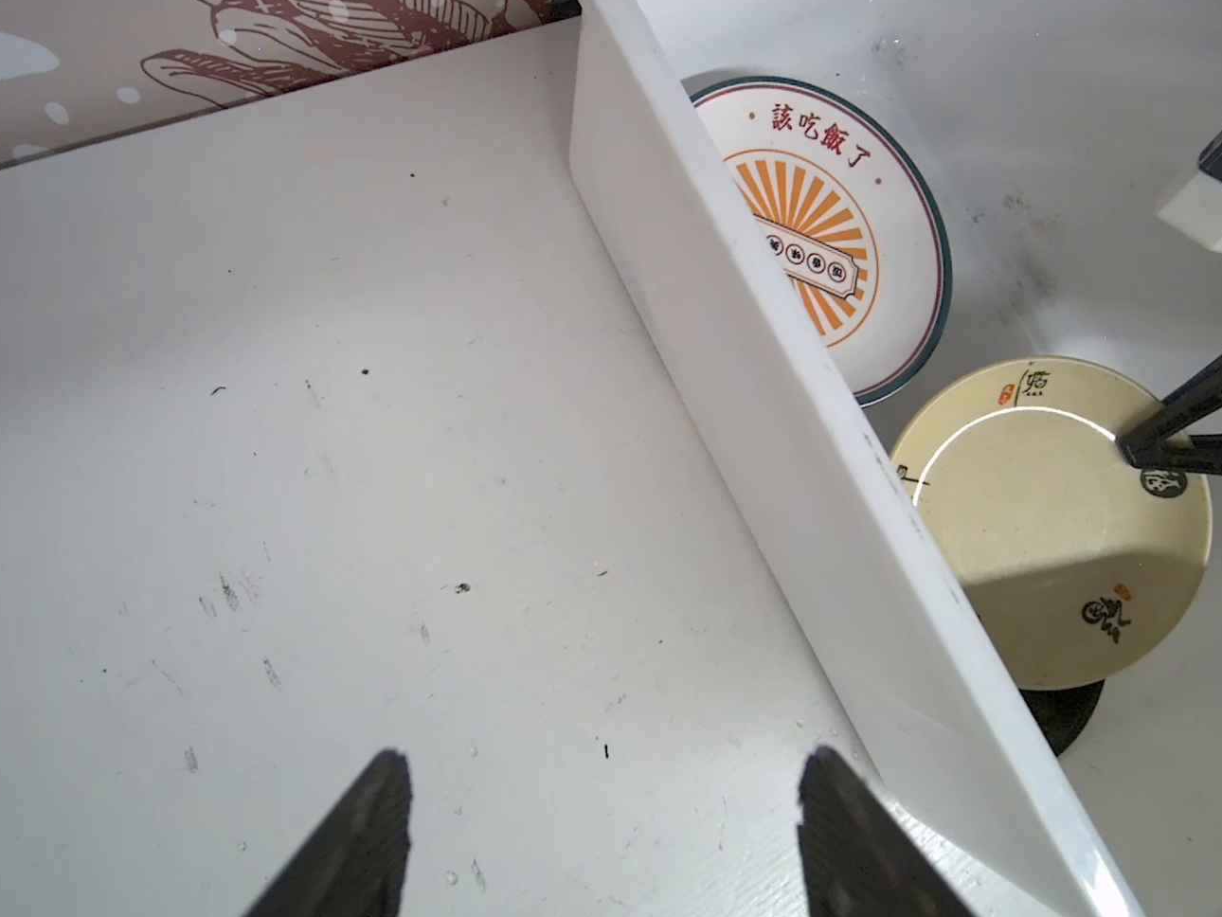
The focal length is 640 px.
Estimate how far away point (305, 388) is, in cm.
30.3
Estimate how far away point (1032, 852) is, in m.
0.191
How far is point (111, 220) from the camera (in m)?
0.304
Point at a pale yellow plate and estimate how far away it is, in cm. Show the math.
Pixel: (1071, 539)
Edges: (990, 367), (1149, 651)
Apparent size = √((1149 − 990)² + (651 − 367)²) = 325 px
Real size ≈ 14.9 cm
Distance from the camera = focal length × real size / apparent size = 640 × 14.9 / 325 = 29.3 cm
